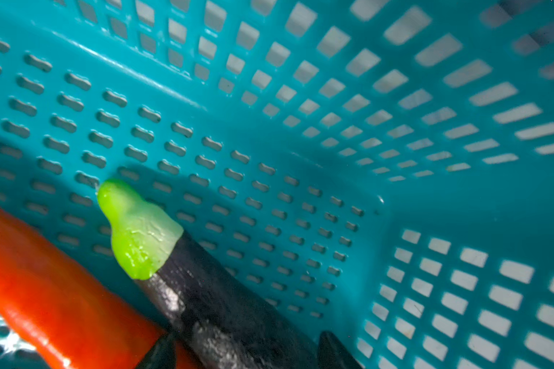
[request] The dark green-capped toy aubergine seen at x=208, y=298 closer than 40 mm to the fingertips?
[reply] Yes
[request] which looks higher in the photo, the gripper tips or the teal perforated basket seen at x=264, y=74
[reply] The teal perforated basket seen at x=264, y=74
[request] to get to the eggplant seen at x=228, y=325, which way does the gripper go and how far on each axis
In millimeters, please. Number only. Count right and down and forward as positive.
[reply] [-5, -6, 4]
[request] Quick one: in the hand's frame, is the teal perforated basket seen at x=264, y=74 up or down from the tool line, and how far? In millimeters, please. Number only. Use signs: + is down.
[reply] -88
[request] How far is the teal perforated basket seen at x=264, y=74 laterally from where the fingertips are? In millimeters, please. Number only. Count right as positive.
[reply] 10
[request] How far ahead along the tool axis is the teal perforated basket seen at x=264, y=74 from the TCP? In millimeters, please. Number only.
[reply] 44
